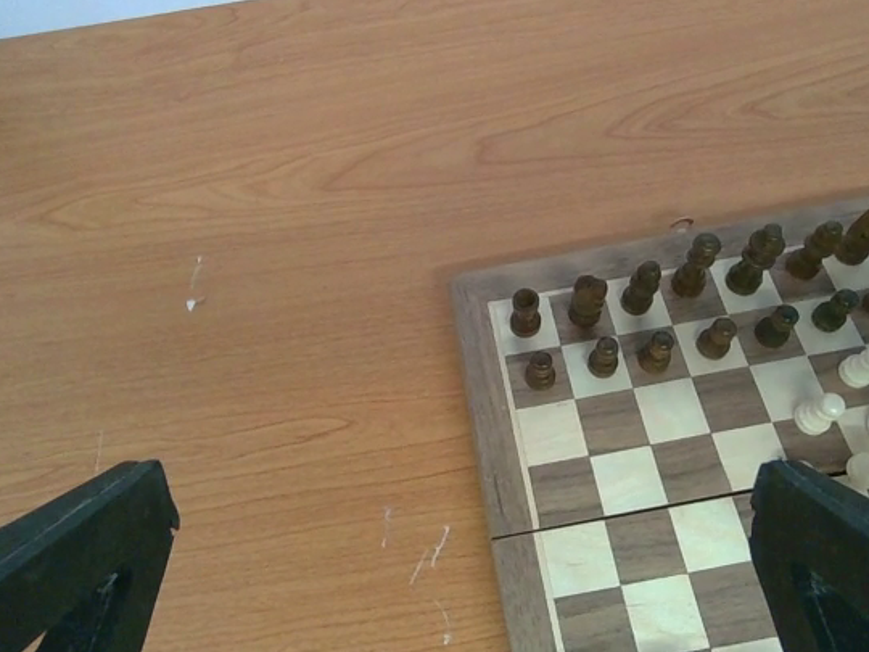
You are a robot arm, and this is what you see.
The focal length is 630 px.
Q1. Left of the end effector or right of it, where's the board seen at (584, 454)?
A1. The lateral correction needed for the board seen at (584, 454) is to the right.

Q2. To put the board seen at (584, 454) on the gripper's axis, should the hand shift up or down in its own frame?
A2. In the tool frame, the vertical direction toward the board seen at (584, 454) is down.

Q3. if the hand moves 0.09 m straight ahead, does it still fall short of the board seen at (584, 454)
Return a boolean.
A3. True

